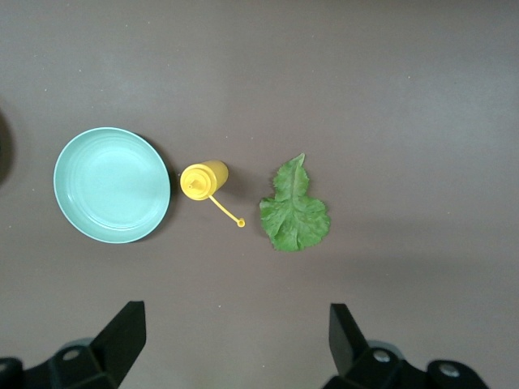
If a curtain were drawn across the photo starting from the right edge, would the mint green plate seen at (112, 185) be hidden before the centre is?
no
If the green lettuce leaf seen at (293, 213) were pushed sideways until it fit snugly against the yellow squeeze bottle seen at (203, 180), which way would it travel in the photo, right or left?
left
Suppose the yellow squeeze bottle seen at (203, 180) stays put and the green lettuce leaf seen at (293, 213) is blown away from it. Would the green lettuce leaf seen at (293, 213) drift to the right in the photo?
yes
